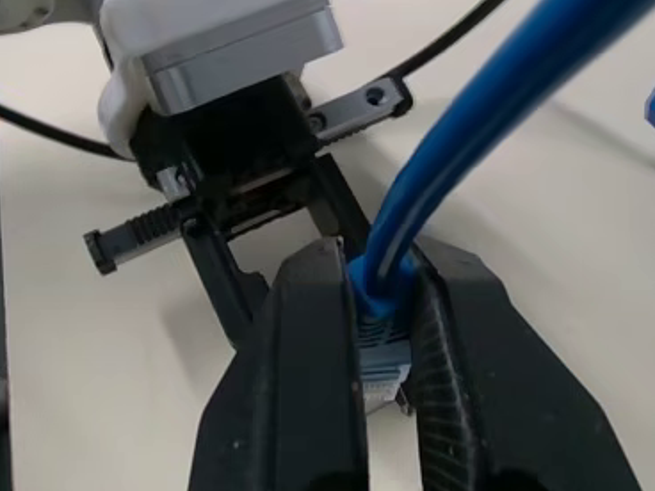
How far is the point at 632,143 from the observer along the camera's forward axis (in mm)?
264

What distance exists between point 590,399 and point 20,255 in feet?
0.944

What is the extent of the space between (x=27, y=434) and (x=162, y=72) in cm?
15.2

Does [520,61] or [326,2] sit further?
[326,2]

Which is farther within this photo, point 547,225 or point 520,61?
point 547,225

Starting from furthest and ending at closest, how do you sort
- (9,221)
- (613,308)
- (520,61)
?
(9,221), (613,308), (520,61)

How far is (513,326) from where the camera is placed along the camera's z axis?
74mm

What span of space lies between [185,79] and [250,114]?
0.153 ft

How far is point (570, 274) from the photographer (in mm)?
236

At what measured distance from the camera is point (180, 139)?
19.2cm

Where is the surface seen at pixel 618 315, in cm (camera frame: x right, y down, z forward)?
(9.0, 2.2, 22.2)

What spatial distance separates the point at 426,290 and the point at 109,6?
0.100 metres

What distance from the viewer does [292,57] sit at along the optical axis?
158 mm

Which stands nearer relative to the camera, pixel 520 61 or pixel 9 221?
pixel 520 61

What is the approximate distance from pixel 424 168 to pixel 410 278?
2.4cm

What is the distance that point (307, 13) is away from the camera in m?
0.153

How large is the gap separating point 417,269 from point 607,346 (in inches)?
6.08

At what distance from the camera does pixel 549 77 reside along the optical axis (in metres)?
0.054

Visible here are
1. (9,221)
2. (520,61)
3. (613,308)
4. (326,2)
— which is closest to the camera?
(520,61)

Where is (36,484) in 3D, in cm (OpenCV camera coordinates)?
(-9.4, 7.7, 22.6)

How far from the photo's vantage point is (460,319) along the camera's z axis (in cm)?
7.4

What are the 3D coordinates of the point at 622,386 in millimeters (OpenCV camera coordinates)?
(84, 40, 207)

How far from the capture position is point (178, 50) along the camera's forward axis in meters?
0.147
